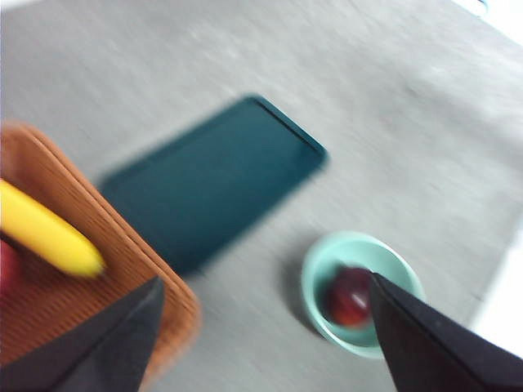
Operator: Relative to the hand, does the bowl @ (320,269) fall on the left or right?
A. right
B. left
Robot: A.
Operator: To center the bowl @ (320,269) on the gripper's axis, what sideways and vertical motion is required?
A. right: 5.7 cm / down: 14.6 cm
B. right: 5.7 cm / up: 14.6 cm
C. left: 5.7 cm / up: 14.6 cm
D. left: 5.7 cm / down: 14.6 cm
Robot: A.
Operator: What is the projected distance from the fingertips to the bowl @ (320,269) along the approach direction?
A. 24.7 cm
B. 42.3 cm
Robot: A.
